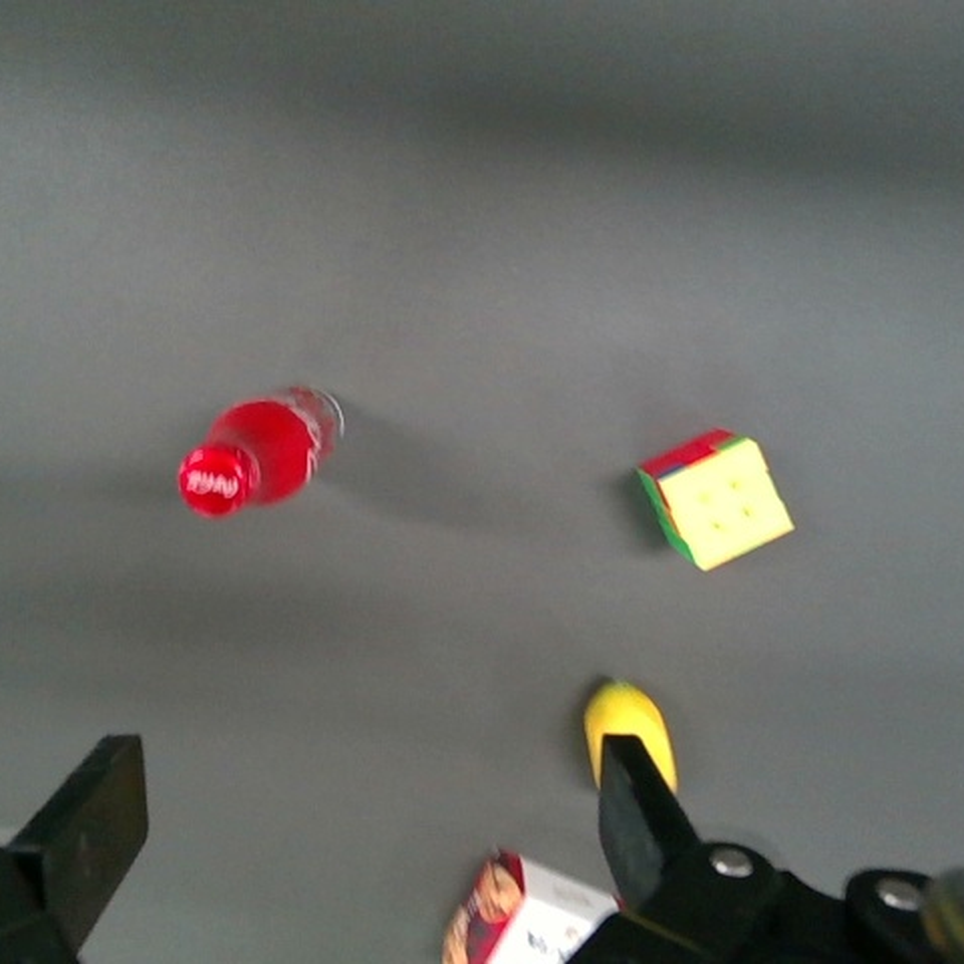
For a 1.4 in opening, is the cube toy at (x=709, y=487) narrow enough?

No

